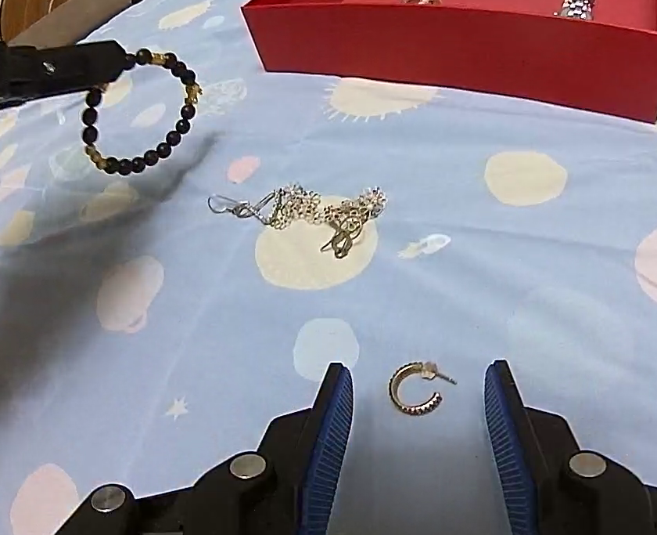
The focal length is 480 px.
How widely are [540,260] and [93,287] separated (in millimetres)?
207

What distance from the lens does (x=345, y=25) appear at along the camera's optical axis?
23.4 cm

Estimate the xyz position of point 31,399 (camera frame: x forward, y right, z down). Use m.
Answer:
(0.195, -0.147, 0.063)

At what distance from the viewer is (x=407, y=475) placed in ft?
0.436

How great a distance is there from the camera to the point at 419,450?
0.136m

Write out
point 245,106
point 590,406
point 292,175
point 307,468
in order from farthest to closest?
point 245,106 > point 292,175 > point 590,406 > point 307,468

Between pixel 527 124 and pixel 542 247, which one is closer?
pixel 542 247

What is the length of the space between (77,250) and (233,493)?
22.2cm

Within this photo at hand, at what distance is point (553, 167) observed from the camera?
0.183 metres

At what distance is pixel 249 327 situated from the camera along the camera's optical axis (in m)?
0.182

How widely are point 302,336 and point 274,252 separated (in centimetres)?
4.3

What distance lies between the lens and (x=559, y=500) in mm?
68

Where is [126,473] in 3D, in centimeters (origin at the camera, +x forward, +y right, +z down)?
(16.0, -7.9, 7.7)

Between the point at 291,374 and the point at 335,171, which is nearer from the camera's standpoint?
the point at 291,374

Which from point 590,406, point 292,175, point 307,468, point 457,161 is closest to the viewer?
point 307,468

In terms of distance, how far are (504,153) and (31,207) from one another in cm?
30.9

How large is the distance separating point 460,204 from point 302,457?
5.23 inches

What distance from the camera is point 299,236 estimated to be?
202 mm

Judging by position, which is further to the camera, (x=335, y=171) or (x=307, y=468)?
(x=335, y=171)

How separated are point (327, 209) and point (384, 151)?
0.041 metres

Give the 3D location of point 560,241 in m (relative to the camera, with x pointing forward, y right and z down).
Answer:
(0.162, 0.085, -0.009)

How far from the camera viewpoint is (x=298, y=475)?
0.257 ft

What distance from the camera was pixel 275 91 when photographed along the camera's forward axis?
27.9 cm
